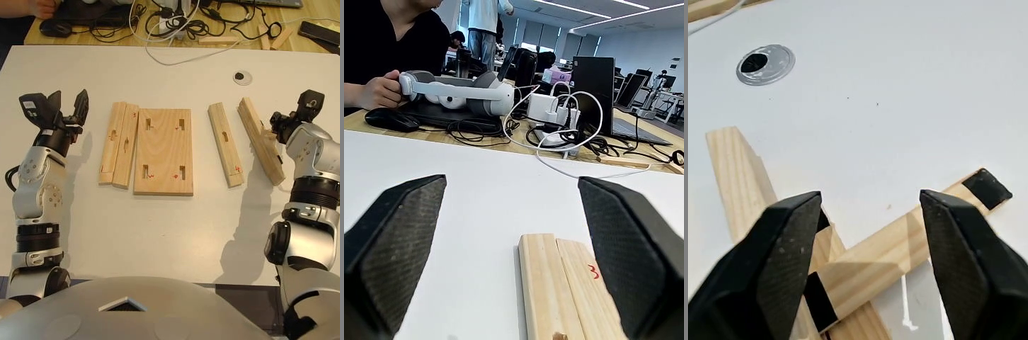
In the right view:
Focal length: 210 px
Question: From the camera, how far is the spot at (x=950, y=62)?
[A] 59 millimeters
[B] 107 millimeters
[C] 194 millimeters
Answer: [C] 194 millimeters

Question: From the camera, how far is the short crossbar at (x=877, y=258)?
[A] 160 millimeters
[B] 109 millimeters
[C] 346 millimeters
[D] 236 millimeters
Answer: [B] 109 millimeters

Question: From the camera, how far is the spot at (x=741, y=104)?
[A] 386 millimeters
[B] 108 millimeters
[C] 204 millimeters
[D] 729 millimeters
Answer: [C] 204 millimeters

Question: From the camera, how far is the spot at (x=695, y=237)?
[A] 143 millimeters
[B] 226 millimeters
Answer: [A] 143 millimeters

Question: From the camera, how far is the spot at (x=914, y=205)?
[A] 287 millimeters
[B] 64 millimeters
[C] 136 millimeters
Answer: [C] 136 millimeters

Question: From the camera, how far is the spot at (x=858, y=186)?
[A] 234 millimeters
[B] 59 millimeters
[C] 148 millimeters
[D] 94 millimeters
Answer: [C] 148 millimeters

